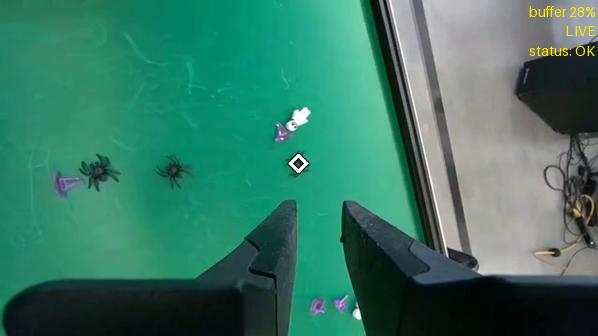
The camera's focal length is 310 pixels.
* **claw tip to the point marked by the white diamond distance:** 0.27 m
